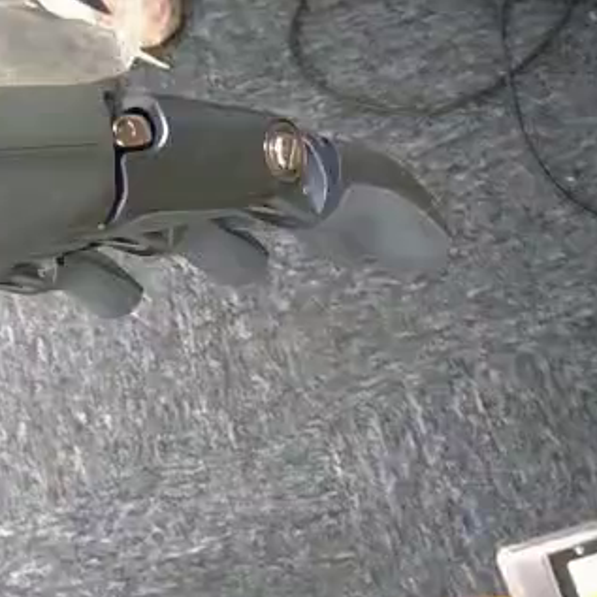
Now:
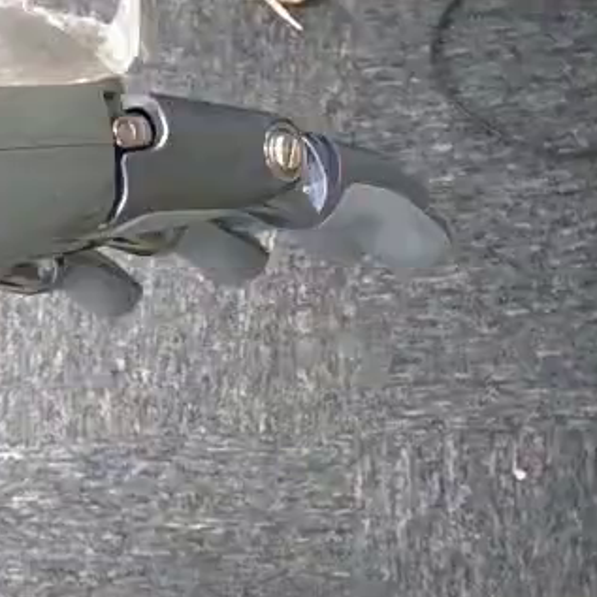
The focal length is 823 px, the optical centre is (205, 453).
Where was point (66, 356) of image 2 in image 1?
[29, 425]
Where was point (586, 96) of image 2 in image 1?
[443, 53]
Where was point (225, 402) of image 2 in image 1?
[190, 423]
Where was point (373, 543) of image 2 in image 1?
[368, 516]
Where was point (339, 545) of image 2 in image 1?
[336, 527]
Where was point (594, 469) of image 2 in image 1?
[553, 385]
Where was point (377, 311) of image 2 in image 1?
[309, 298]
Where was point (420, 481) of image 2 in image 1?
[395, 443]
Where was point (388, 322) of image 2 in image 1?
[322, 305]
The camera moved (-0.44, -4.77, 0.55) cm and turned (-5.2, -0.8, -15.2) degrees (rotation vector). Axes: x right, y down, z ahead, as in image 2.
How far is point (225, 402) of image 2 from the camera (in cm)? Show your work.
In image 1: (190, 423)
Lens distortion: small
With the camera's turn undone = (190, 423) rotated by (5.2, 0.8, 15.2) degrees = (220, 347)
Disparity in y = 347 - 402 = -55 px
Pixels from centre = 347 - 453 = -106 px
Depth = (focal length * move down - pixels from centre * move ahead) / disparity = (823 * (-4.77) - (-106) * 0.55) / (-55) = (-3925.71 - (-58.3)) / (-55) = -3867.41 / (-55) = 70.3 cm
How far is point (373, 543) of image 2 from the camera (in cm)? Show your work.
In image 1: (368, 516)
Lens distortion: small
With the camera's turn undone = (368, 516) rotated by (5.2, 0.8, 15.2) degrees = (367, 484)
Disparity in y = 484 - 543 = -59 px
Pixels from centre = 484 - 453 = 31 px
Depth = (focal length * move down - pixels from centre * move ahead) / disparity = (823 * (-4.77) - 31 * 0.55) / (-59) = (-3925.71 - 17.05) / (-59) = -3942.76 / (-59) = 66.8 cm
